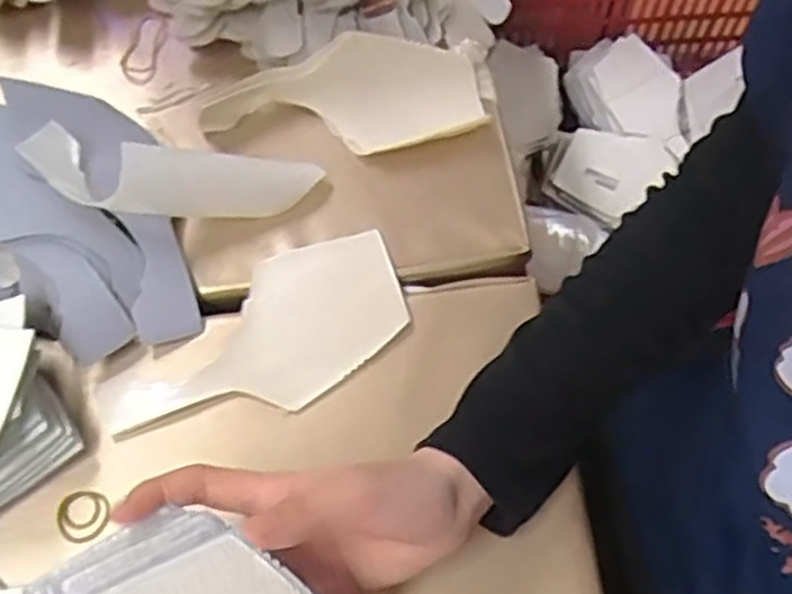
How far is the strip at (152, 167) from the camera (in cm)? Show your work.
Edge pixels: (16, 148), (309, 194)
Actual span ~ 17.3 cm
Apparent span = sqrt((309 - 16)**2 + (194 - 148)**2) = 297 px
Focal length ~ 830 px
Distance from the camera = focal length * actual span / apparent span = 830 * 17.3 / 297 = 48.3 cm
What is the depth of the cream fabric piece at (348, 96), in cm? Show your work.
Edge pixels: (227, 89), (484, 124)
Actual span ~ 16.3 cm
Apparent span = sqrt((484 - 227)**2 + (124 - 89)**2) = 259 px
Distance from the camera = focal length * actual span / apparent span = 830 * 16.3 / 259 = 52.2 cm
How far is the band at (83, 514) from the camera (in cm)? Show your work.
Edge pixels: (83, 490), (83, 544)
Actual span ~ 2.9 cm
Apparent span = 544 - 490 = 54 px
Distance from the camera = focal length * actual span / apparent span = 830 * 2.9 / 54 = 44.6 cm
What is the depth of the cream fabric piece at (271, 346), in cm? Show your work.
Edge pixels: (112, 439), (382, 239)
Actual span ~ 19.3 cm
Apparent span = sqrt((382 - 112)**2 + (439 - 239)**2) = 336 px
Distance from the camera = focal length * actual span / apparent span = 830 * 19.3 / 336 = 47.7 cm
